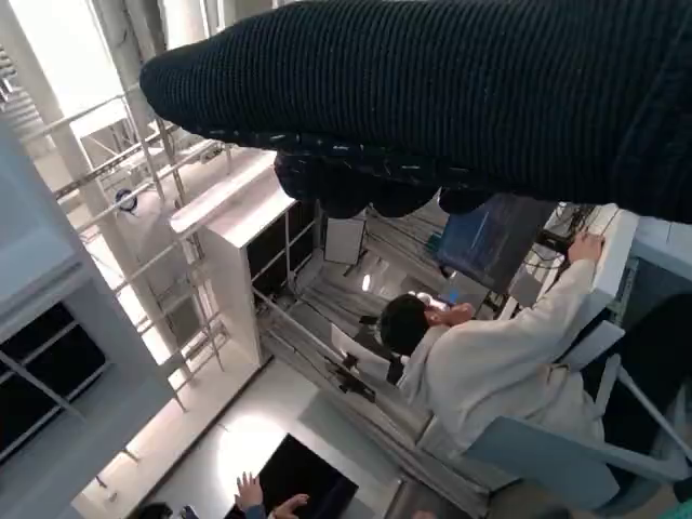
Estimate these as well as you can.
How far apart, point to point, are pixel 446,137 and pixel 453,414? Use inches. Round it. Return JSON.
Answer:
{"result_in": 43}
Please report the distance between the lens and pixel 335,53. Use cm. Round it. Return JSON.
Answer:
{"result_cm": 7}
